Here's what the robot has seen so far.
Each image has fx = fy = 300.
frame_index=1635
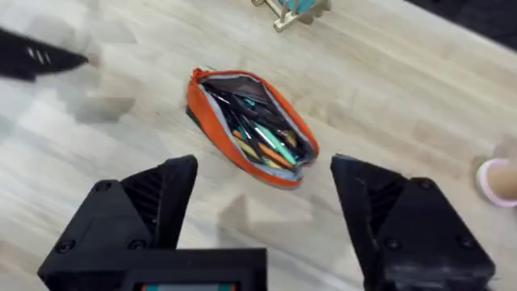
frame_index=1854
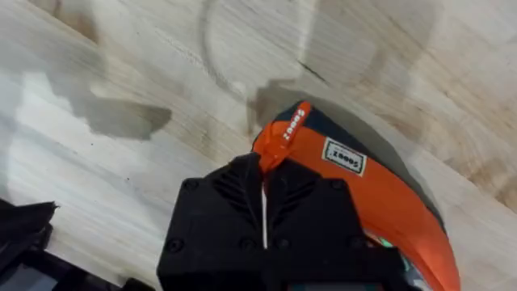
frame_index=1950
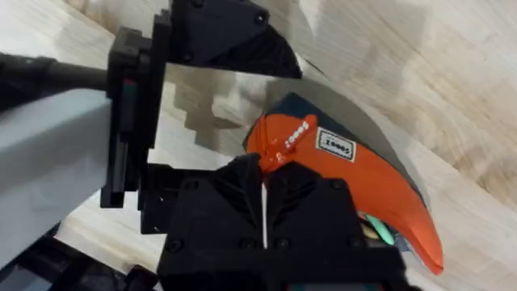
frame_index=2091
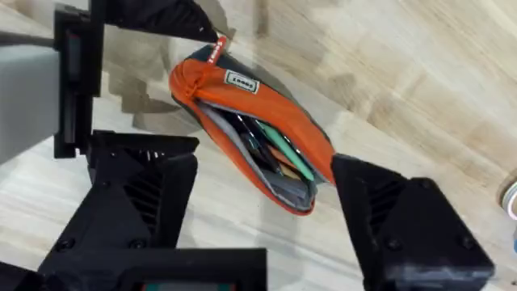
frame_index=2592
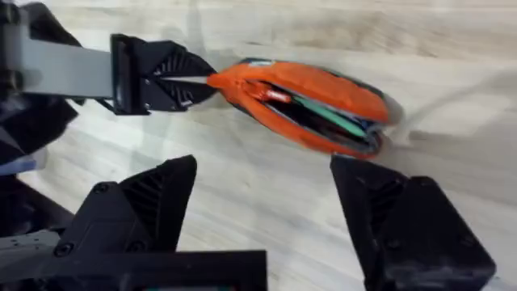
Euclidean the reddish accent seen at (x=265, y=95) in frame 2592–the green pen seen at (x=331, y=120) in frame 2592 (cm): 8.0
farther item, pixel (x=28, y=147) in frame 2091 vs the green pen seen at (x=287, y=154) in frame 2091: green pen seen at (x=287, y=154) in frame 2091
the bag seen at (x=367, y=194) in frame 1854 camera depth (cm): 21.7
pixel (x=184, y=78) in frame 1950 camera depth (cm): 30.5
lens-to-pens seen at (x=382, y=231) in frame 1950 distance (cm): 30.0
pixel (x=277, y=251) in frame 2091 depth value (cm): 48.1
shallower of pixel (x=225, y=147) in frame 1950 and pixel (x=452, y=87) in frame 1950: pixel (x=452, y=87) in frame 1950
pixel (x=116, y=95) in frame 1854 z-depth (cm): 28.9
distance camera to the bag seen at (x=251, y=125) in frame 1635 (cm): 45.7
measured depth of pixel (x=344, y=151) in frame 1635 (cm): 50.2
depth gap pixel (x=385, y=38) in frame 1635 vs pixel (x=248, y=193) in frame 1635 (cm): 9.1
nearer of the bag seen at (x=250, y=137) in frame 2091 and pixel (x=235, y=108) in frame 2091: pixel (x=235, y=108) in frame 2091
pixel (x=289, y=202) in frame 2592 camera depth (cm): 42.5
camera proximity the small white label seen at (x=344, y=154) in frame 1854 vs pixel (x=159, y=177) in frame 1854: small white label seen at (x=344, y=154) in frame 1854
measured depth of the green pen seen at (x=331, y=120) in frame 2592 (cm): 33.5
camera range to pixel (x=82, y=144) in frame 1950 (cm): 13.6
